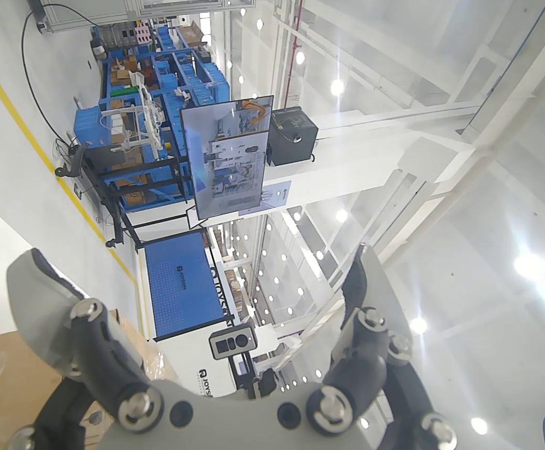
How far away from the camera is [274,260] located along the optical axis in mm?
7366

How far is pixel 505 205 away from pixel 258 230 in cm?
481.8

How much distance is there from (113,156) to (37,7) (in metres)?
1.374

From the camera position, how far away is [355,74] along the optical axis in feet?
15.354

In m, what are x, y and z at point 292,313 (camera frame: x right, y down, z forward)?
(0.590, 2.603, 7.423)

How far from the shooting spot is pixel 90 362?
0.063 m

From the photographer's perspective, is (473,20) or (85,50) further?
(473,20)

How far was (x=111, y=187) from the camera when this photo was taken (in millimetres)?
2493

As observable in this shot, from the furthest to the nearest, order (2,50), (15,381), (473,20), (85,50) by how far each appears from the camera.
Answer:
(473,20) → (85,50) → (2,50) → (15,381)

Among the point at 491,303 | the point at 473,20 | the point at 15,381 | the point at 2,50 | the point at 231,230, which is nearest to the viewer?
the point at 15,381

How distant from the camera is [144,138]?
8.289 ft

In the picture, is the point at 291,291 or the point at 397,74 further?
the point at 291,291

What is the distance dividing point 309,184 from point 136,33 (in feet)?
12.595

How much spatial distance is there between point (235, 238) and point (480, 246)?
4.979 m

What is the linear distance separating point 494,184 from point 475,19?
2.435 meters

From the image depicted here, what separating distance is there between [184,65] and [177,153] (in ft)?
7.059

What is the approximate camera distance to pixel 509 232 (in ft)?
13.626

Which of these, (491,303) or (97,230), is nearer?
(97,230)

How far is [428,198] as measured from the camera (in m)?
4.481

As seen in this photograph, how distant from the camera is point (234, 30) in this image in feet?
19.822

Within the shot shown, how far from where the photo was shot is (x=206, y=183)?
253.8 centimetres

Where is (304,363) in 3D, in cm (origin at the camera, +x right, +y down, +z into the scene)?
(97.0, 410.8, 744.2)

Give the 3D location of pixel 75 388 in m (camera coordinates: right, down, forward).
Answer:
(-0.066, 0.055, 0.071)
